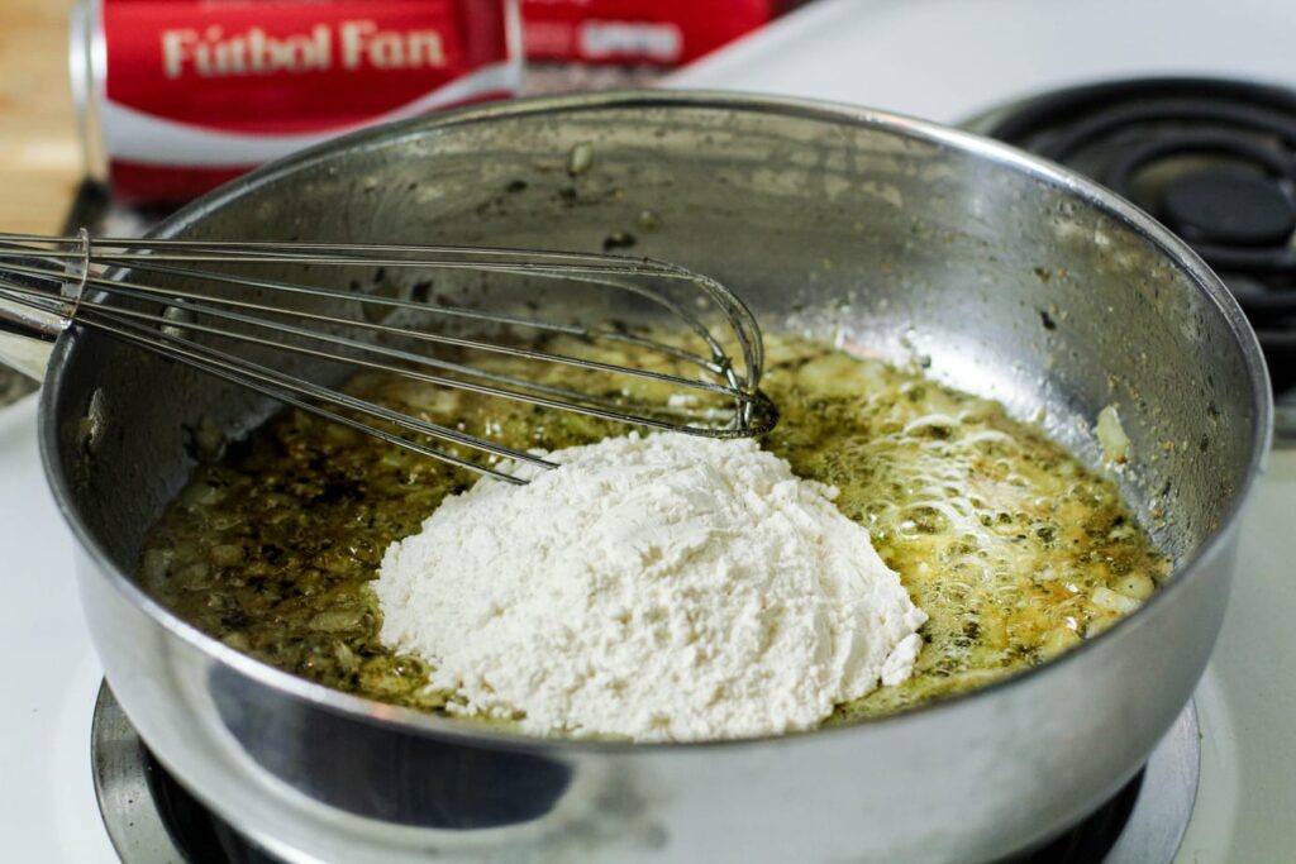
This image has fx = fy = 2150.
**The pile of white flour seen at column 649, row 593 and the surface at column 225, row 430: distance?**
The direct distance between the pile of white flour seen at column 649, row 593 and the surface at column 225, row 430 works out to 5.8 inches.

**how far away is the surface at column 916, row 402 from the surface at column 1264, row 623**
Between the surface at column 1264, row 623 and the surface at column 916, row 402, the distance is 4.5 inches.

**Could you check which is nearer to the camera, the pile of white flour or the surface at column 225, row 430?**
Of the pile of white flour and the surface at column 225, row 430, the lower depth value goes to the pile of white flour.

